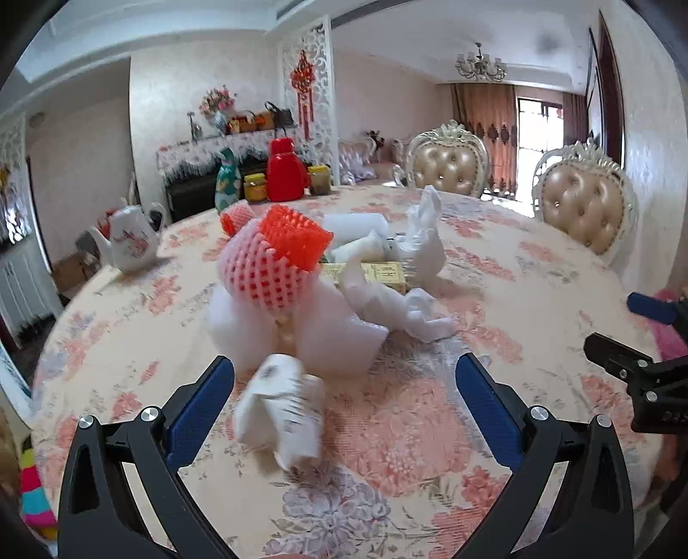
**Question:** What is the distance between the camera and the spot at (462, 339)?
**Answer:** The spot at (462, 339) sits about 0.247 meters away.

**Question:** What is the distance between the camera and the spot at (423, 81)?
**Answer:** The spot at (423, 81) sits about 3.989 meters away.

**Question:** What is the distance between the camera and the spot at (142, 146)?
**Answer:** The spot at (142, 146) sits about 1.736 meters away.

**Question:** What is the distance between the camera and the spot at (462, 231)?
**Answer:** The spot at (462, 231) sits about 0.535 meters away.

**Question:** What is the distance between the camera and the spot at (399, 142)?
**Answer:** The spot at (399, 142) sits about 3.871 meters away.

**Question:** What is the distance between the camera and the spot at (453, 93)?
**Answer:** The spot at (453, 93) sits about 4.301 meters away.

